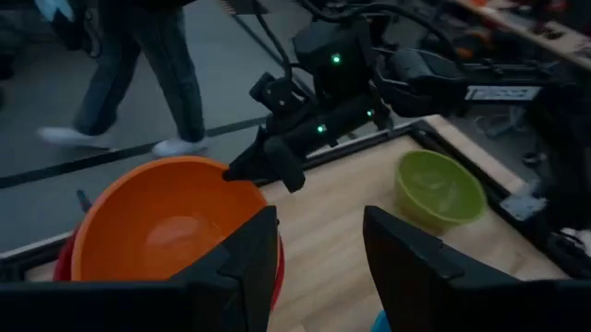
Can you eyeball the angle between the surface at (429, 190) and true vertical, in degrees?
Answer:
60°
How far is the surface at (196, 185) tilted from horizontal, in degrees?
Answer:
72°
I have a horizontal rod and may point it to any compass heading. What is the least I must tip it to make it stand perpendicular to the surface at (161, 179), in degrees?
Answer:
13°
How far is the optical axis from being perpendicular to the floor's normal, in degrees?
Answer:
45°
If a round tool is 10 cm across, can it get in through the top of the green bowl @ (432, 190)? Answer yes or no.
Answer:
yes
